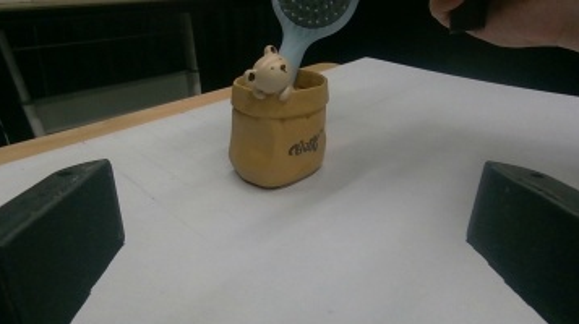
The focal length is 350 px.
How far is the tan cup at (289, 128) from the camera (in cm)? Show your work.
True size ≈ 7.2 cm
Edge pixels: (232, 125), (322, 130)
Size in the image = √((322 - 232)² + (130 - 125)²) = 90 px
Distance = focal length · true size / size in the image = 350 · 7.2 / 90 = 28.0 cm
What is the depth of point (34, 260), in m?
0.060
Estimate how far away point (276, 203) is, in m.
0.271
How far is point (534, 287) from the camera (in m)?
0.067
